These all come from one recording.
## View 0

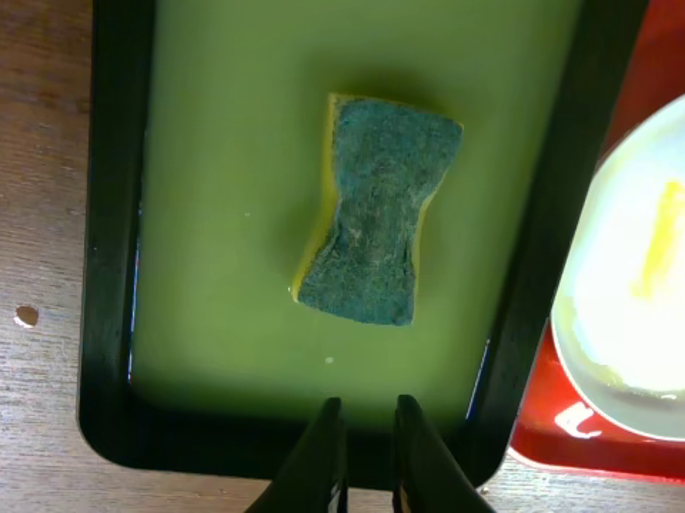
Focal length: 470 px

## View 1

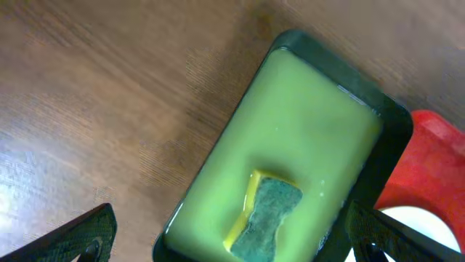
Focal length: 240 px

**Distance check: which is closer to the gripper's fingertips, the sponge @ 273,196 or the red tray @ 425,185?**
the sponge

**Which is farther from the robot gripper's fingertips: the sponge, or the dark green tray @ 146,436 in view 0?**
the dark green tray

